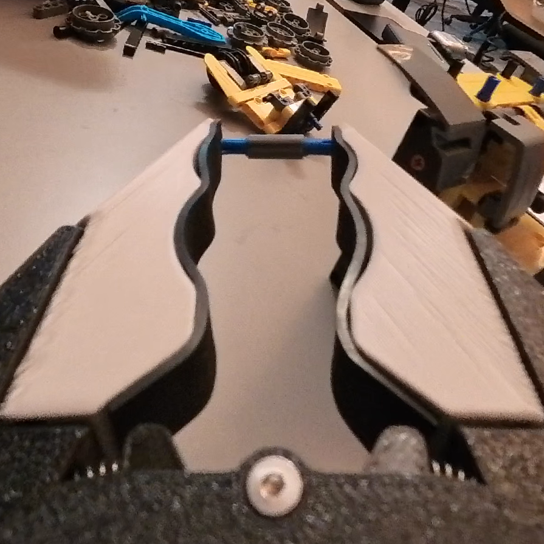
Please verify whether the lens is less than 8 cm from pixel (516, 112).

No

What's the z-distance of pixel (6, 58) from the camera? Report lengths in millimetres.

298 mm

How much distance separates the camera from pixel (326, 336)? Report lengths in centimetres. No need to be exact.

24 cm

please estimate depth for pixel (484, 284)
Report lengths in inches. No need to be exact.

3 in

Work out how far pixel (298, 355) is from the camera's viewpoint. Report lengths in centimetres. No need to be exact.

23 cm

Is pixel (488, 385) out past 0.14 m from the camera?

No

